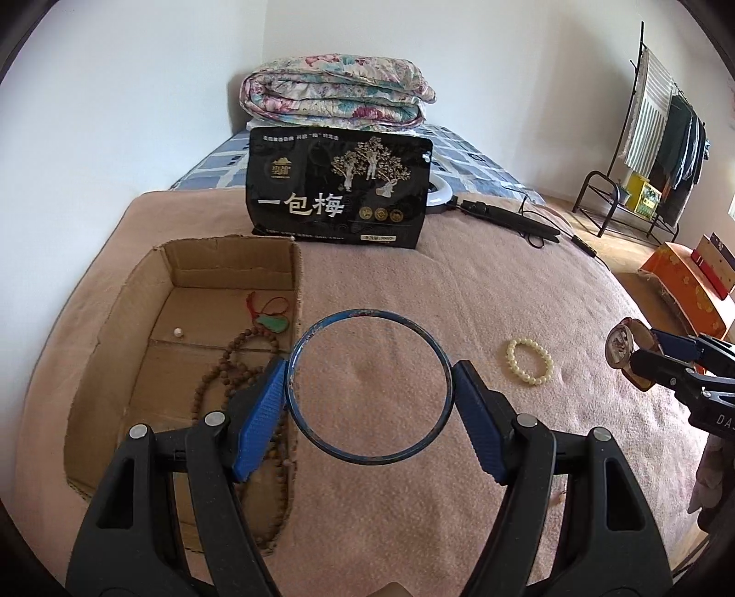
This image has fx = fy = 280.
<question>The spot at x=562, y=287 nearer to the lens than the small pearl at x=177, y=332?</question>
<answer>No</answer>
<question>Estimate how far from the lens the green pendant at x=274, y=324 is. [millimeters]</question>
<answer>255mm</answer>
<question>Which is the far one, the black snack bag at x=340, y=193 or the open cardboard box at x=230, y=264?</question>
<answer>The black snack bag</answer>
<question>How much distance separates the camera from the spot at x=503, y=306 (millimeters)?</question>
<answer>322mm</answer>
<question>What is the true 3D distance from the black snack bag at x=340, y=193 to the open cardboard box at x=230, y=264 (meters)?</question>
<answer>0.163m</answer>
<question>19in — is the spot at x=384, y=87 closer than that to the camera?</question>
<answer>No</answer>
